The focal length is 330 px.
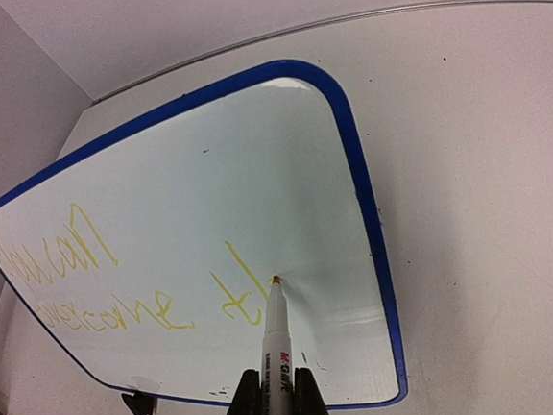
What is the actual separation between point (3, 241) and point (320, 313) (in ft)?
0.77

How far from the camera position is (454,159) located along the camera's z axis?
0.912ft

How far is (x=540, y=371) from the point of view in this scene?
0.540ft

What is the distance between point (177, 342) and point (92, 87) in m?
0.81

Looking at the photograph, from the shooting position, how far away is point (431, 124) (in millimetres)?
308

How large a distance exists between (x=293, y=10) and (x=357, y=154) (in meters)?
0.52

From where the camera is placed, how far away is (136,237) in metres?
0.15

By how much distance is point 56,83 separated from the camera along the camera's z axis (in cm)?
68.5

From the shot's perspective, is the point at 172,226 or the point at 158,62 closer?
the point at 172,226

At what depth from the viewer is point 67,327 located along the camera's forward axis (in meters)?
0.23

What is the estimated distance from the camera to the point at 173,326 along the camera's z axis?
185 mm

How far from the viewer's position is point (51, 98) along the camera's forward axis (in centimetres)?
67.6

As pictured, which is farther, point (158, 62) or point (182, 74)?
point (158, 62)

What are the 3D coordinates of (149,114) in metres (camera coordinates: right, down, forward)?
(-0.048, -0.035, 0.116)

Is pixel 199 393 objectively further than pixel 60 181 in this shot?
Yes

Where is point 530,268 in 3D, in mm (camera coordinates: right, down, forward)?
(200, 47, 204)

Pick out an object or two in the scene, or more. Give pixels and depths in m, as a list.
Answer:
- marker (275,333): 0.111 m

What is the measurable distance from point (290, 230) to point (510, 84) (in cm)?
33.6
